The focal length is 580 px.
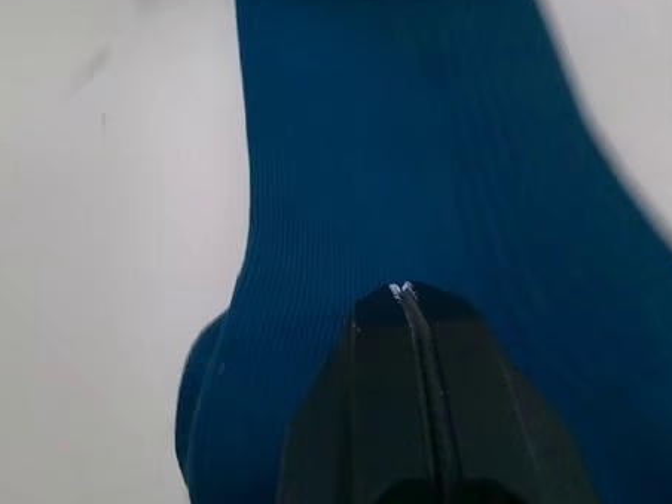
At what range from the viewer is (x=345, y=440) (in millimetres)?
62

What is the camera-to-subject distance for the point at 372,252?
111 mm

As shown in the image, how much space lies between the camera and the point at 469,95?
0.13 metres

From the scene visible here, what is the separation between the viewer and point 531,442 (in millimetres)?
61

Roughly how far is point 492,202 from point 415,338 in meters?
0.05

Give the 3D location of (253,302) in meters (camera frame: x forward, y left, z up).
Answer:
(0.107, 0.015, -0.009)

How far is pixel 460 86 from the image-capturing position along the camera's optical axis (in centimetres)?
13.0

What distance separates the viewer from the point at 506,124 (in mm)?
123

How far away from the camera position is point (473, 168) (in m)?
0.12

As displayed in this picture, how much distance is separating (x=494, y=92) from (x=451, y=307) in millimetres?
67

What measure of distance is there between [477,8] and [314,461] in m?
0.12

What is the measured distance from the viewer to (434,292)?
86 millimetres

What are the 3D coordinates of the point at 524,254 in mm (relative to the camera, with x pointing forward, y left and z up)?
(112, -36, -1)

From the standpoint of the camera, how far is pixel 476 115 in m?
0.13

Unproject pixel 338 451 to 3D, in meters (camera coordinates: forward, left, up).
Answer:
(0.061, 0.000, -0.021)

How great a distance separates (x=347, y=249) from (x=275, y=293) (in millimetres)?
16

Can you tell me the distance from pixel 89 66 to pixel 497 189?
132mm

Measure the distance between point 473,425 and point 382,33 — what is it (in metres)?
0.11
